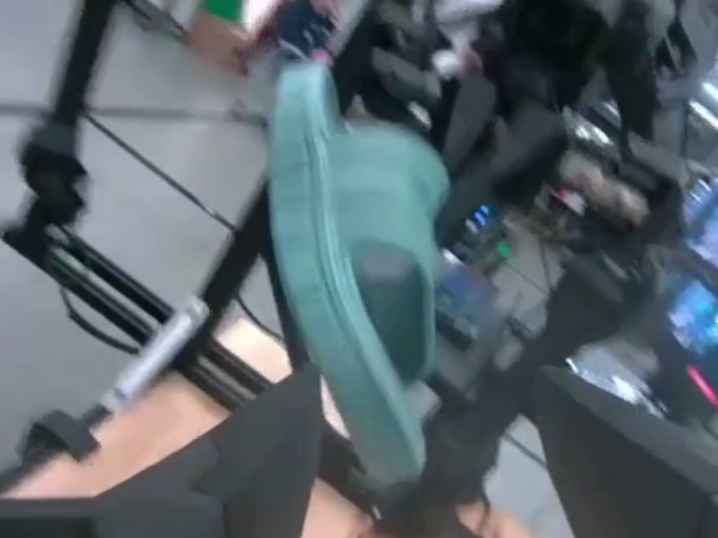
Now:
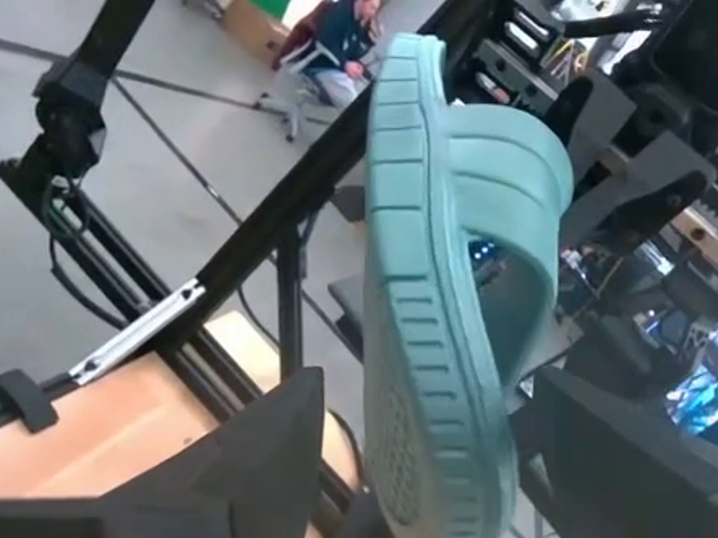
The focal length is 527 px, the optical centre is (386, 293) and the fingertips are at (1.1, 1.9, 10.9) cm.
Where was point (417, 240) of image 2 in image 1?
[309, 265]
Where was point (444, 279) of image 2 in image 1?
[335, 297]
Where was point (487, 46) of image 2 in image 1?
[379, 54]
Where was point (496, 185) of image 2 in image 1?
[373, 197]
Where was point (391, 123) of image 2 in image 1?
[285, 165]
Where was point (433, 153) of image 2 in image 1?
[316, 185]
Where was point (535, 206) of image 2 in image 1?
[409, 205]
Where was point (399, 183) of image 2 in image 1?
[293, 219]
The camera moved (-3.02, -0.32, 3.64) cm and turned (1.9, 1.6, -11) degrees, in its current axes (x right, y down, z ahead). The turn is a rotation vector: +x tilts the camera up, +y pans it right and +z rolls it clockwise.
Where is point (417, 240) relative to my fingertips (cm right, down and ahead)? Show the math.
Same point in image 1: (309, 265)
Lens distortion: small
Corrected for the turn = (309, 265) rotated by (-1.9, -1.6, 11) degrees = (299, 267)
Shift in x = 299 - 417 = -118 px
Pixels from centre = 299 - 386 = -87 px
Depth = (focal length × move right - pixels from centre × move ahead) / shift = (527 × (-3.02) - (-87) × 3.64) / (-118) = (-1591.54 - (-316.68)) / (-118) = -1274.86 / (-118) = 10.8 cm
Right of the camera = (x - centre x) × depth / focal length = (417 - 386) × 10.8 / 527 = 0.6 cm
Down from the camera = (y - centre y) × depth / focal length = (240 - 293) × 10.8 / 527 = -1.1 cm
Offset = (right, down, depth) - fingertips = (0.6, -1.1, 10.8) - (1.1, 1.9, 10.9) = (-0.5, -3.0, -0.1) cm
Is that point where the fingertips would close? no
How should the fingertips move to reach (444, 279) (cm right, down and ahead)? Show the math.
Same point in image 1: (335, 297)
Lens distortion: small
Corrected for the turn = (335, 297) rotated by (-1.9, -1.6, 11) degrees = (319, 303)
Shift in x = 319 - 444 = -125 px
Pixels from centre = 319 - 386 = -67 px
Depth = (focal length × move right - pixels from centre × move ahead) / shift = (527 × (-3.02) - (-67) × 3.64) / (-125) = (-1591.54 - (-243.88)) / (-125) = -1347.66 / (-125) = 10.8 cm
Right of the camera = (x - centre x) × depth / focal length = (444 - 386) × 10.8 / 527 = 1.2 cm
Down from the camera = (y - centre y) × depth / focal length = (279 - 293) × 10.8 / 527 = -0.3 cm
Offset = (right, down, depth) - fingertips = (1.2, -0.3, 10.8) - (1.1, 1.9, 10.9) = (0.1, -2.2, -0.1) cm
Is that point where the fingertips would close? no
